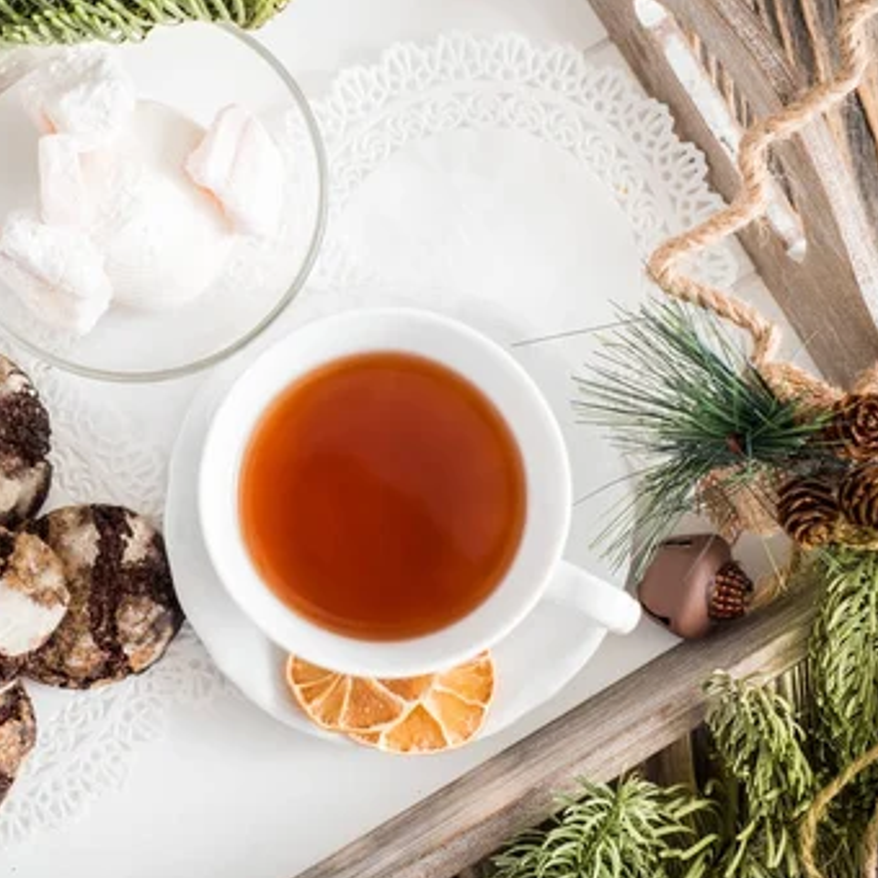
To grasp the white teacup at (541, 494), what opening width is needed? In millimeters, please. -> 103 millimeters
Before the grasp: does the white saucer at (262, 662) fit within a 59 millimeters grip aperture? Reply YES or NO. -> NO
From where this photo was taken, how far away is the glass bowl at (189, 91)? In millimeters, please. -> 692 millimeters
